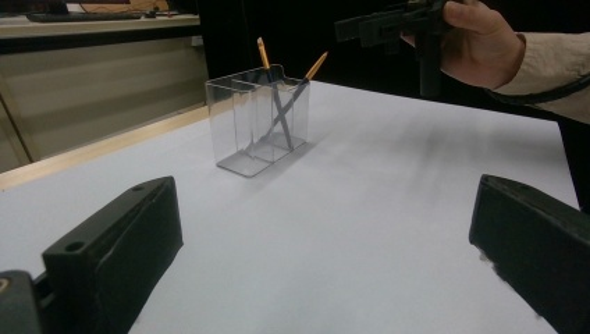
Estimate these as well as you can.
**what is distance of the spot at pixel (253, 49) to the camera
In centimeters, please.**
151.1 cm

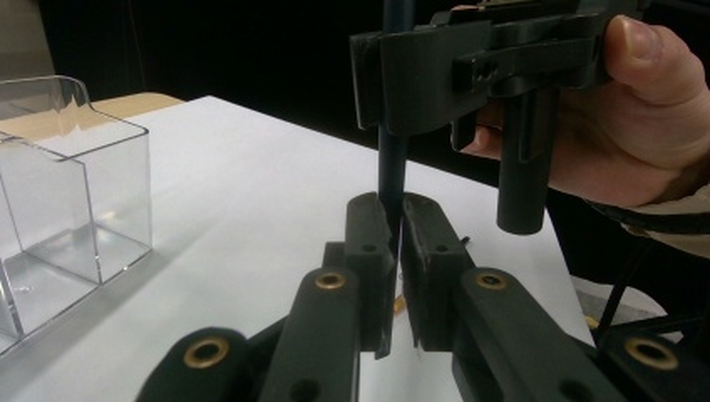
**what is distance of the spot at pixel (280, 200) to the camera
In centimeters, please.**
33.5 cm

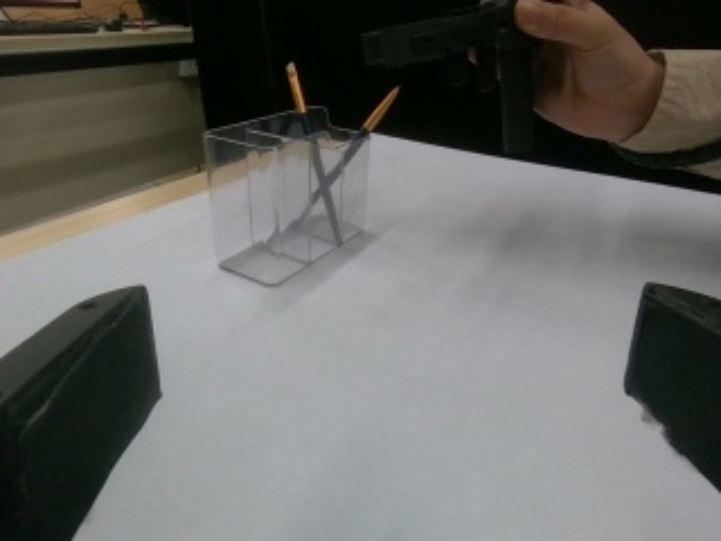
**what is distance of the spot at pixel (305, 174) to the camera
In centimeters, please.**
33.3 cm

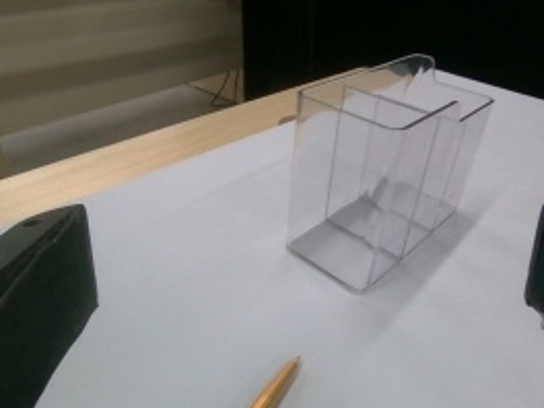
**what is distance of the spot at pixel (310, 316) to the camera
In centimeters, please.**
23.6 cm

